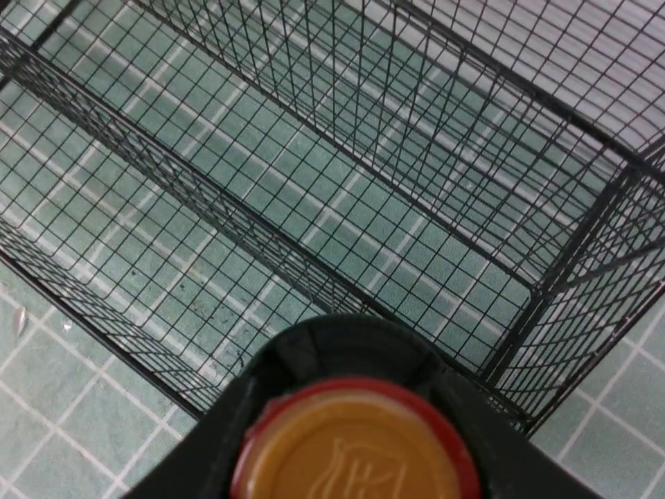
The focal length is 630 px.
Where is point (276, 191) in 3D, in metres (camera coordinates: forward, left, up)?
(0.384, 0.035, 0.035)

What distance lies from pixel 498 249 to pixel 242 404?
29.9 centimetres

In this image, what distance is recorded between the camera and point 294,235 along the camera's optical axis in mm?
379

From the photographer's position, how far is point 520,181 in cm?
37.8

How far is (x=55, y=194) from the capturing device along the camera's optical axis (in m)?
0.386

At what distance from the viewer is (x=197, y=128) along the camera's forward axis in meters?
0.392

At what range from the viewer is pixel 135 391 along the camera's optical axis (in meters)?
0.364

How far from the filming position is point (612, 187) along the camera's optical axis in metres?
0.375

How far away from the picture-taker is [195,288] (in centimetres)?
37.4

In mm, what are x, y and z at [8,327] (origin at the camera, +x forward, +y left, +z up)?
(371, 192, -46)

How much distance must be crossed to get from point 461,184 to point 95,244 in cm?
22.5

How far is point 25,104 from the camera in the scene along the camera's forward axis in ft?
1.309

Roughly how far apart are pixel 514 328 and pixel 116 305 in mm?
233

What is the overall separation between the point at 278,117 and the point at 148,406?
19.1cm

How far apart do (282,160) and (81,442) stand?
0.666 ft

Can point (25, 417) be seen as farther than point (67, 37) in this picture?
No

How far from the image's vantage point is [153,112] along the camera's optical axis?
0.394m

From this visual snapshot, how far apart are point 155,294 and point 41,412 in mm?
93

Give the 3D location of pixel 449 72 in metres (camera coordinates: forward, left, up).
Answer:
(0.390, -0.072, 0.109)

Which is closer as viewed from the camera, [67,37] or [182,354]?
[182,354]
